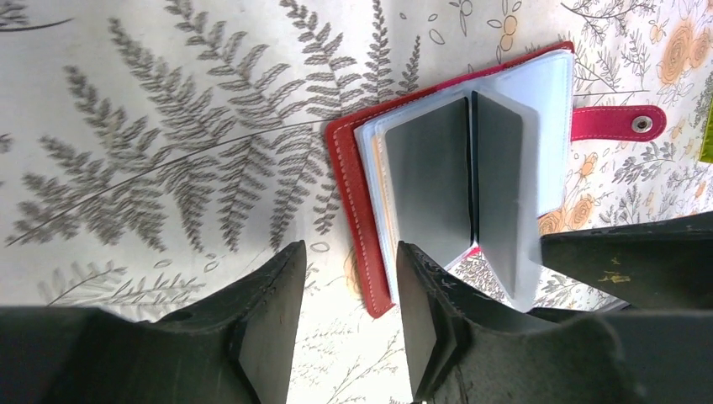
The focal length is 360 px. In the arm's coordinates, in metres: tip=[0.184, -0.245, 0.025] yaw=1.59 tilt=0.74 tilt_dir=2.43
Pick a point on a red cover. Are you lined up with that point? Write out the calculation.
Red cover: at (600, 122)
Going straight down, the gripper lands at: (333, 236)
Offset right in the picture ≈ 0.180 m
Offset up in the picture ≈ 0.042 m
Picture right, in the arm's axes = (cos(yaw), sin(yaw)) = (cos(1.59), sin(1.59)) = (-0.019, 1.000)
Picture up, in the arm's axes = (-sin(yaw), cos(yaw)) = (-1.000, -0.019)
Move = offset right × picture right + offset up × picture up = 0.180 × (-0.019, 1.000) + 0.042 × (-1.000, -0.019) = (-0.045, 0.179) m
Target = tip + move = (0.184, -0.245) + (-0.045, 0.179) = (0.139, -0.066) m
Length of the move = √((-0.045)² + 0.179²) = 0.185 m
Lined up (within 0.02 m)? 0.185 ≥ 0.02, so no
